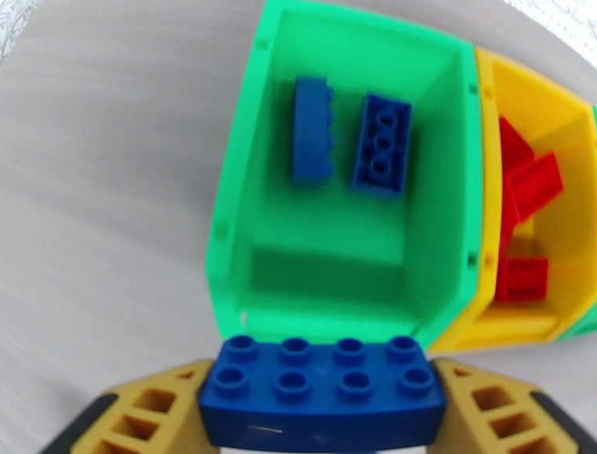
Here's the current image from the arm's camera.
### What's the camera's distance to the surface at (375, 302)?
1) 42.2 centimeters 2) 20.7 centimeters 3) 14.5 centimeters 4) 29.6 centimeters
2) 20.7 centimeters

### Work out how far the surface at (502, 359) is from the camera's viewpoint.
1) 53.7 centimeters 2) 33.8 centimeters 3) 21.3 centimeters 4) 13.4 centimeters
3) 21.3 centimeters

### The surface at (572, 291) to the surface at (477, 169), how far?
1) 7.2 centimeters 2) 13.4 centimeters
2) 13.4 centimeters

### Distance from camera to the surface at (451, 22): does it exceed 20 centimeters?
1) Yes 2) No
1) Yes

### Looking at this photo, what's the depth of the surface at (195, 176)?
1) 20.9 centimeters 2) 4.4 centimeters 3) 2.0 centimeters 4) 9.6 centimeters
1) 20.9 centimeters

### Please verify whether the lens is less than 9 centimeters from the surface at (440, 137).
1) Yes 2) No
2) No

